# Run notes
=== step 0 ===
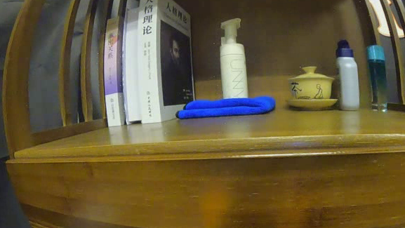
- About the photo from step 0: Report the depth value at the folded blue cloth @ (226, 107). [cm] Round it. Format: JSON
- {"estimate_cm": 34}
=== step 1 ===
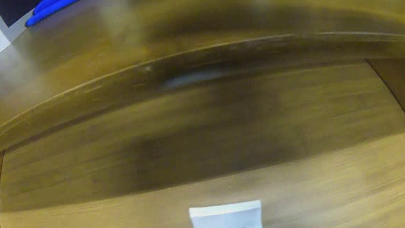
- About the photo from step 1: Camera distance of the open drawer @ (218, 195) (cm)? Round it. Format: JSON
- {"estimate_cm": 15}
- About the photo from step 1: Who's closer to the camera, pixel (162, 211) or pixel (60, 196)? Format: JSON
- {"estimate": "pixel (162, 211)"}
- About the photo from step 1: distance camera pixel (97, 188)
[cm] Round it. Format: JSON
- {"estimate_cm": 17}
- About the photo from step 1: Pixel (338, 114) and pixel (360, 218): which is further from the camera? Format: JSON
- {"estimate": "pixel (338, 114)"}
